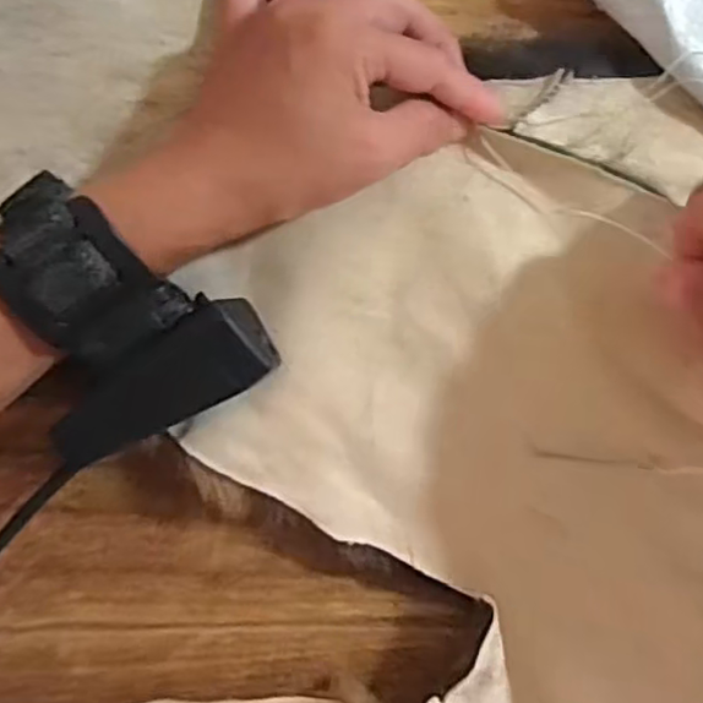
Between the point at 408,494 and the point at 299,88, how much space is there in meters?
0.15

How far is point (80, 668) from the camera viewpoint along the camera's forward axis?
0.991 feet

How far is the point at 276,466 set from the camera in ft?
0.93

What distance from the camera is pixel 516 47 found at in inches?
11.30

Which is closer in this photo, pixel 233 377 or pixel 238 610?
pixel 233 377

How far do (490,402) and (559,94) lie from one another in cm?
12.2

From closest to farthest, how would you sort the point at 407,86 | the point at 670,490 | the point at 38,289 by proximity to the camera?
the point at 38,289
the point at 407,86
the point at 670,490

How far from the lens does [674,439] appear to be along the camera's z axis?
11.17 inches

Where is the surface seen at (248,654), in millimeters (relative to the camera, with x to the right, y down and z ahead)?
(-35, 103, 304)

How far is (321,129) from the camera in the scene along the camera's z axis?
0.24 metres

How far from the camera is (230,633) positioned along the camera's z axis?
1.000 ft

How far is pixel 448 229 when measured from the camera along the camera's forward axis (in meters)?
0.28

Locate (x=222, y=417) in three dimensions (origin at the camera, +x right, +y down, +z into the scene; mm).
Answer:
(-44, 20, 286)

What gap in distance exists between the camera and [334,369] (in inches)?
11.22

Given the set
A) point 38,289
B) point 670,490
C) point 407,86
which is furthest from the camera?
point 670,490

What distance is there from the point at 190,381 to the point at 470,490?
0.10 meters

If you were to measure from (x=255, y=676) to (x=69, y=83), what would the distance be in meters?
0.22

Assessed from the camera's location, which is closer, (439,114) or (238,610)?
(439,114)

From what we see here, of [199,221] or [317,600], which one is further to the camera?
[317,600]

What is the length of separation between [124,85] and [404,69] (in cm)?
10.8

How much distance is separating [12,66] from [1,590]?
0.607 ft

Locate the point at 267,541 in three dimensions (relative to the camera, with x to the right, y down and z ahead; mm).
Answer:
(-29, 65, 301)

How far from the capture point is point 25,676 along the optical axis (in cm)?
30.1
